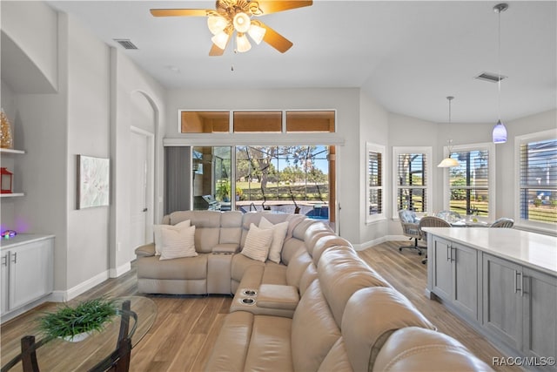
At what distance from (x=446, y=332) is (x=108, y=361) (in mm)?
2767

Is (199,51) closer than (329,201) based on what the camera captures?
Yes

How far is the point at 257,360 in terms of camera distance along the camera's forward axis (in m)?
1.42

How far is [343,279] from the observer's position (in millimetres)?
1274

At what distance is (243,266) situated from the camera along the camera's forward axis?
3252 mm

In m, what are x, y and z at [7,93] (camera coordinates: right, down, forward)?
(-3.09, -1.05, 3.11)

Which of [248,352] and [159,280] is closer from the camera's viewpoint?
[248,352]

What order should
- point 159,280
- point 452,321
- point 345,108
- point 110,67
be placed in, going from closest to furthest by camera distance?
point 452,321 → point 159,280 → point 110,67 → point 345,108

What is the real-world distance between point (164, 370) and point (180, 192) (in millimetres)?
3979

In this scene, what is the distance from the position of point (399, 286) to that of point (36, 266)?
4354 mm

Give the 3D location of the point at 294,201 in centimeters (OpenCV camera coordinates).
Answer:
(36, 35, 609)

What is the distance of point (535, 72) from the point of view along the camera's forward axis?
148 inches

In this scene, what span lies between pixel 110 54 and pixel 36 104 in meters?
1.28

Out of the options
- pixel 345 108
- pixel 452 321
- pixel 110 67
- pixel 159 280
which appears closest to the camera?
pixel 452 321

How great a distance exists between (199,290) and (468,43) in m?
4.51

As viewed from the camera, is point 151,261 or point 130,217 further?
point 130,217

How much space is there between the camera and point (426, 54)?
12.5ft

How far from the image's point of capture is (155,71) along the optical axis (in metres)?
4.74

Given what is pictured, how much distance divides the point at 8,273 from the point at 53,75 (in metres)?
2.17

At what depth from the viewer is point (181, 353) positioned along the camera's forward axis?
2229 mm

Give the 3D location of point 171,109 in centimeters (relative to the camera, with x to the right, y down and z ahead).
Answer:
(-219, -157, 560)

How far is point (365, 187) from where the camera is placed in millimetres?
5660

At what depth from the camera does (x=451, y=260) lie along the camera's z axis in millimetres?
2846
